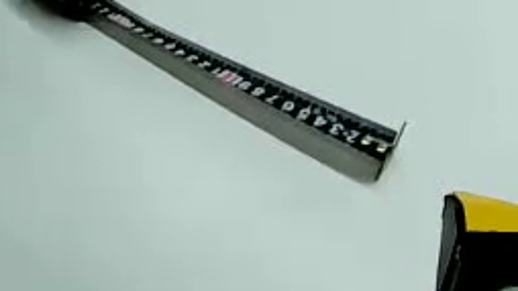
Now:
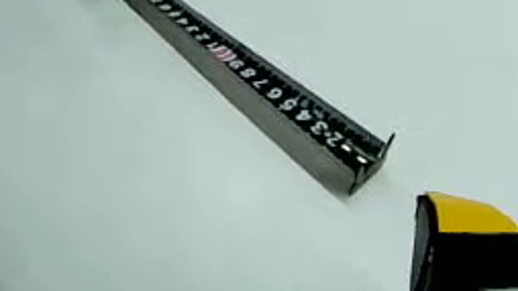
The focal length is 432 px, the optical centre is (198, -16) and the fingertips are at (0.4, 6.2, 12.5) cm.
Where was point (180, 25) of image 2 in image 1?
[178, 56]
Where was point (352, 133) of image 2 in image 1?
[366, 129]
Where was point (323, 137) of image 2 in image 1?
[342, 136]
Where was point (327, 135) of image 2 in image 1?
[345, 134]
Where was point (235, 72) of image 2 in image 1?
[245, 92]
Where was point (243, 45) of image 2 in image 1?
[247, 68]
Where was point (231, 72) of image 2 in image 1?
[241, 93]
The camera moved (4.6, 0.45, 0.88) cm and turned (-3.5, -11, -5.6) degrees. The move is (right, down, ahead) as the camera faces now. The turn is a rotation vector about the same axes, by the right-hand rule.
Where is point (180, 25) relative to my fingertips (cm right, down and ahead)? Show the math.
Same point in image 1: (178, 56)
Lens distortion: small
Corrected for the turn = (178, 56) rotated by (3.5, 11, 5.6) degrees = (255, 31)
Shift in x = 255 - 180 = 75 px
Pixels from centre = 255 - 198 = 57 px
Depth = (focal length × move right - pixels from centre × move ahead) / shift = (432 × 4.6 - 57 × 0.88) / 75 = (1987.2 - 50.16) / 75 = 1937.04 / 75 = 25.8 cm
Right of the camera = (x - centre x) × depth / focal length = (180 - 198) × 25.8 / 432 = -1.1 cm
Down from the camera = (y - centre y) × depth / focal length = (25 - (-16)) × 25.8 / 432 = 2.4 cm
Offset = (right, down, depth) - fingertips = (-1.1, 2.4, 25.8) - (0.4, 6.2, 12.5) = (-1.5, -3.8, 13.3) cm
Between the fingers? no
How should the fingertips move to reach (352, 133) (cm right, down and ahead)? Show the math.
Same point in image 1: (366, 129)
Lens distortion: large, but it has little effect on this depth
Corrected for the turn = (366, 129) rotated by (3.5, 11, 5.6) degrees = (450, 134)
Shift in x = 450 - 352 = 98 px
Pixels from centre = 450 - 198 = 252 px
Depth = (focal length × move right - pixels from centre × move ahead) / shift = (432 × 4.6 - 252 × 0.88) / 98 = (1987.2 - 221.76) / 98 = 1765.44 / 98 = 18.0 cm
Right of the camera ≈ 7.0 cm
Down from the camera ≈ 6.9 cm
Offset = (right, down, depth) - fingertips = (7.0, 6.9, 18.0) - (0.4, 6.2, 12.5) = (6.6, 0.7, 5.5) cm
Between the fingers? no
